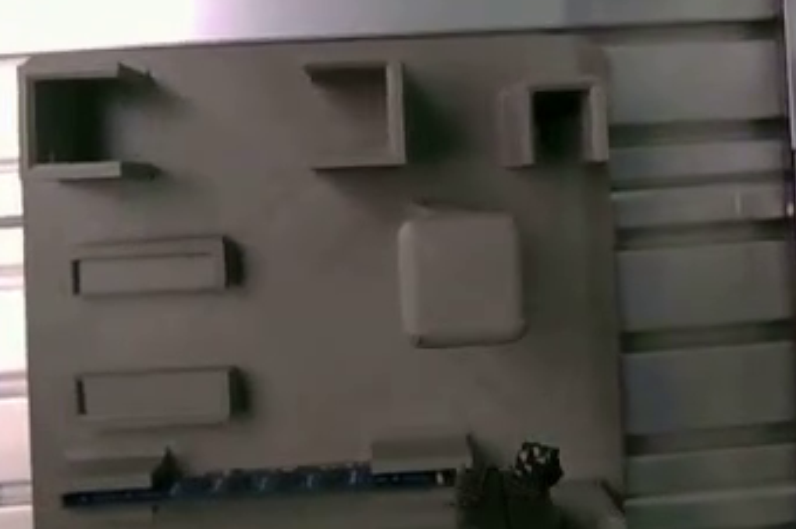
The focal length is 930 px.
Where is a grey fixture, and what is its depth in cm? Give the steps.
Position in the image: (286, 345)
Edge pixels: (26, 340), (618, 315)
Size in the image = √((618 − 26)² + (340 − 315)²) = 593 px
Real size ≈ 21.9 cm
Depth = focal length × real size / size in the image = 930 × 21.9 / 593 = 34.3 cm
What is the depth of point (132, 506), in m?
0.327
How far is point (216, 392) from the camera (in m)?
0.330
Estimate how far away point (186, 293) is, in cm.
34.0
